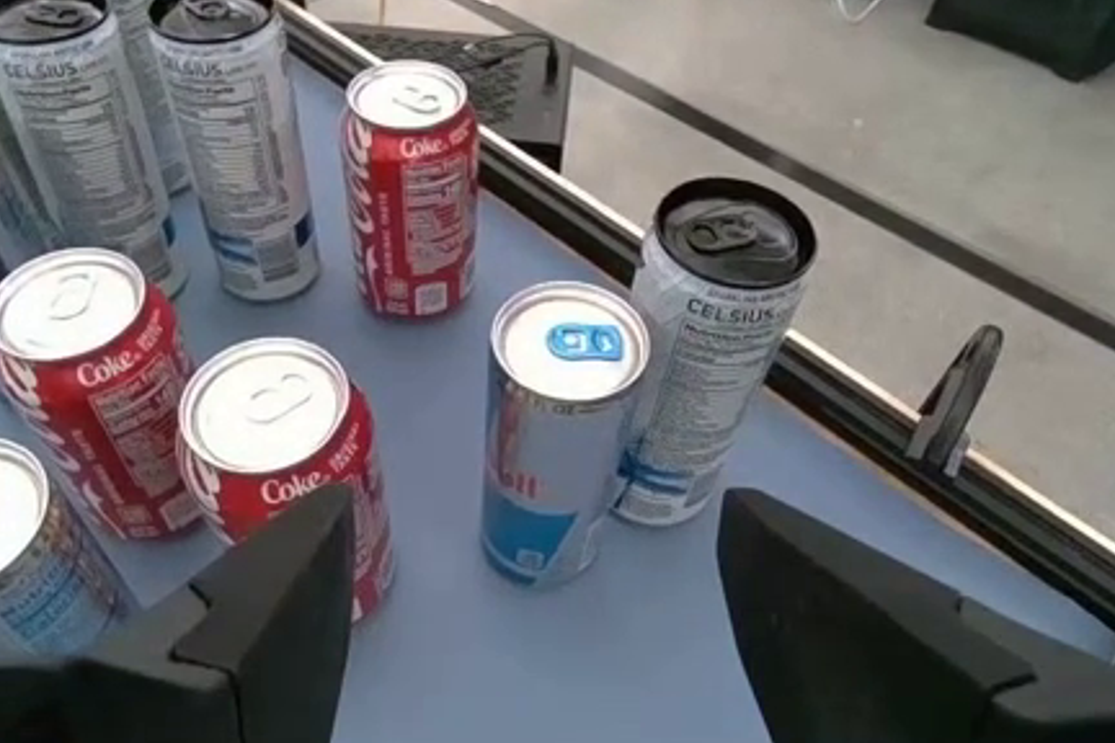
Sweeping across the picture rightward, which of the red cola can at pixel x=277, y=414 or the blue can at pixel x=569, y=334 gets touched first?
the red cola can
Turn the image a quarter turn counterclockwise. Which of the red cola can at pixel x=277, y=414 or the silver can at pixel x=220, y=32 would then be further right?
the red cola can
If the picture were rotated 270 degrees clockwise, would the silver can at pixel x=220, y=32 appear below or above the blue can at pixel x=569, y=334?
below
